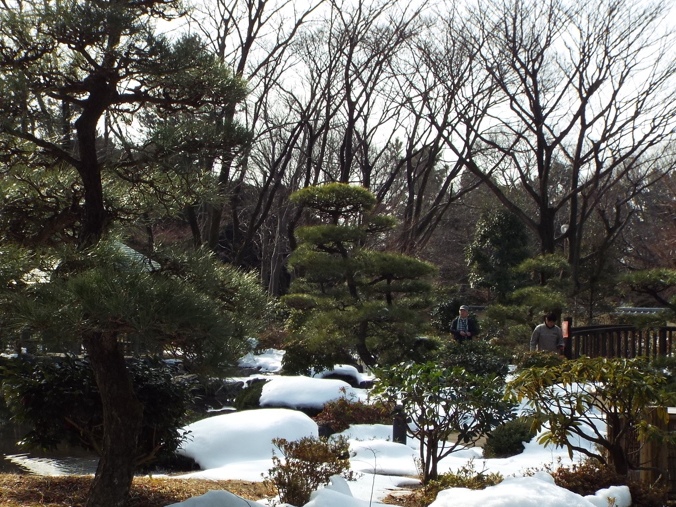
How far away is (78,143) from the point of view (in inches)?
219

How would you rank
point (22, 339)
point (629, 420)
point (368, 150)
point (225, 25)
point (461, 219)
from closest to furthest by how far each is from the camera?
point (22, 339)
point (629, 420)
point (225, 25)
point (368, 150)
point (461, 219)

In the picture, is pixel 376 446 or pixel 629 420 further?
pixel 376 446

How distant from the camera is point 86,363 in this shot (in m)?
6.25

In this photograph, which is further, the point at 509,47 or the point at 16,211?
the point at 509,47

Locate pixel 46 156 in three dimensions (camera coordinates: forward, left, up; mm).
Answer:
(5476, 1955, 650)

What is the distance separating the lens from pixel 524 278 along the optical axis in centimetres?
2727

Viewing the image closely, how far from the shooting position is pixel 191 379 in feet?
21.6

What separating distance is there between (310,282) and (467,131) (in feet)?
33.0

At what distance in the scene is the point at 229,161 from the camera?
19.0 ft

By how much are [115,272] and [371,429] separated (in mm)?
7557

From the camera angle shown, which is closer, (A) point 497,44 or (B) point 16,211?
(B) point 16,211

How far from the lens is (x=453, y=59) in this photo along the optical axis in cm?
2485

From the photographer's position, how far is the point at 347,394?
43.7 feet

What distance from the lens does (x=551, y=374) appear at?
242 inches

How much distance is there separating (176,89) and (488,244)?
2317 centimetres

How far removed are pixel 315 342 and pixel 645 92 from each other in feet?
42.2

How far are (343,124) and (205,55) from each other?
23180 millimetres

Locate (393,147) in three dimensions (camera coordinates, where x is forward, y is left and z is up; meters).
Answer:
(30.57, -2.05, 3.92)

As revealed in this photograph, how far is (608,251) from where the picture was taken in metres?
27.1

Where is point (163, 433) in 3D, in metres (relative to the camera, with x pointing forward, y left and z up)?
(6.24, 1.33, -1.38)

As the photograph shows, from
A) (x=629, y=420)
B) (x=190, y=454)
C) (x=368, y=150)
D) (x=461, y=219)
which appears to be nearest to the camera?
(x=629, y=420)

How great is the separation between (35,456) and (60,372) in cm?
499
